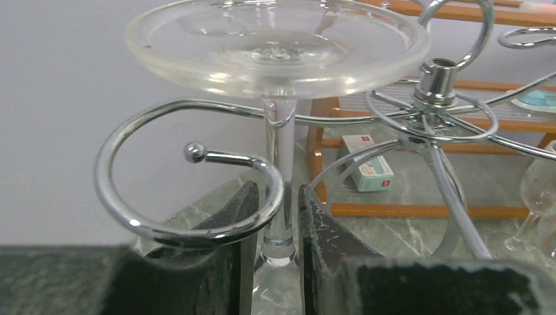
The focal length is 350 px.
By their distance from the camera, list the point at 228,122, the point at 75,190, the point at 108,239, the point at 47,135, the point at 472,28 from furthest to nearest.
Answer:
the point at 472,28, the point at 228,122, the point at 108,239, the point at 75,190, the point at 47,135

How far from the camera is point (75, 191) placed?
1.266 ft

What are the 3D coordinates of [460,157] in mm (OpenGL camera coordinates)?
(354, 1, -648)

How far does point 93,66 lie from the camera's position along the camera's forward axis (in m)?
0.337

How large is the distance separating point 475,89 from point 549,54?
20.5 centimetres

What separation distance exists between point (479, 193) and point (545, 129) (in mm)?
148

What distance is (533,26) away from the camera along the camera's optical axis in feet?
1.359

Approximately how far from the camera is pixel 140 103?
0.393m

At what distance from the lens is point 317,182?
0.534m

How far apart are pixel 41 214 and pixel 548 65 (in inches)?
32.90

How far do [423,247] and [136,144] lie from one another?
16.05 inches

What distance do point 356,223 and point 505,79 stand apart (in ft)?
1.539

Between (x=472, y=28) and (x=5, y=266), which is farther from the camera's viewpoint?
(x=472, y=28)

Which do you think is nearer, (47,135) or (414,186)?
(47,135)

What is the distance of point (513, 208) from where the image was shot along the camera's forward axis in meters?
0.534

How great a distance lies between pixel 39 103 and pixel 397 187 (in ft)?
1.643

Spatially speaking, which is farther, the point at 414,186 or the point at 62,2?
the point at 414,186

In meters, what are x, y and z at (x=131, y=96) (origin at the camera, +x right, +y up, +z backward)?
(-0.158, 0.066, -0.381)

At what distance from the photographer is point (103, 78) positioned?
13.77 inches

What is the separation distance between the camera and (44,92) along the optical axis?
31.8 cm

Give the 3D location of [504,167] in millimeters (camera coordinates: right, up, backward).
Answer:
(432, -19, -634)

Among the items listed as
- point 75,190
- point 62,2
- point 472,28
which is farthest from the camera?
point 472,28

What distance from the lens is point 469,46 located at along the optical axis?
72.9 cm
